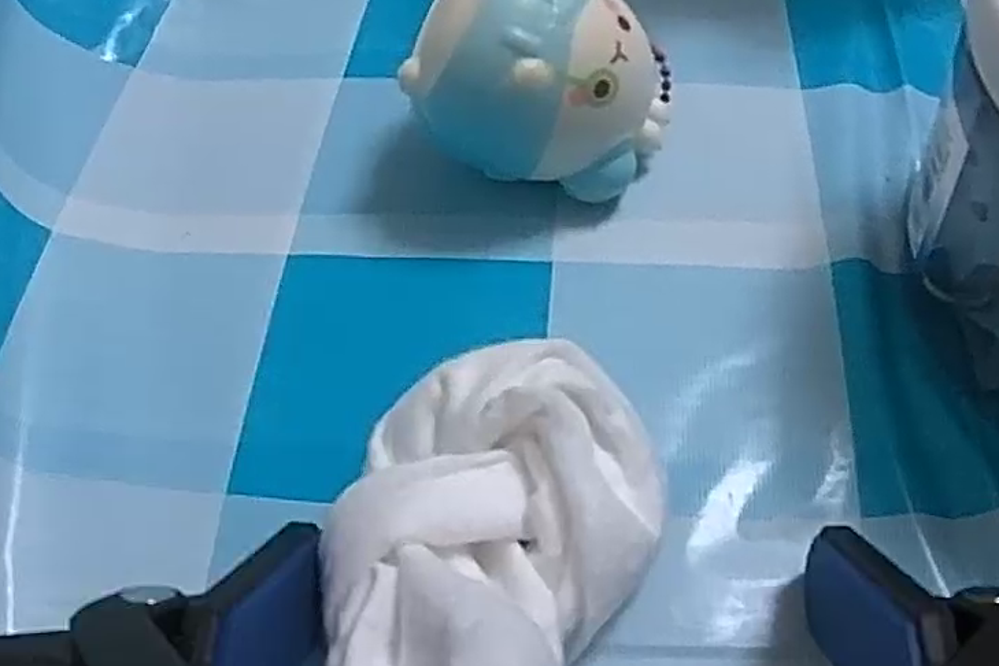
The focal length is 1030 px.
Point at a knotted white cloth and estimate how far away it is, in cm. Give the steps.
Location: (503, 515)
Endpoints: (324, 535), (618, 608)
Size in pixels = √((618 − 324)² + (608 − 535)²) = 303 px
Physical size ≈ 4.2 cm
Distance = focal length × physical size / size in pixels = 1030 × 4.2 / 303 = 14.3 cm
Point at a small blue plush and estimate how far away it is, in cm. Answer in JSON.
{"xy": [533, 76], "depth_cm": 18.5}
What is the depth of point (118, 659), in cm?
8.2
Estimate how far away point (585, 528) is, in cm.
13.8
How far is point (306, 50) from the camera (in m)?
0.25
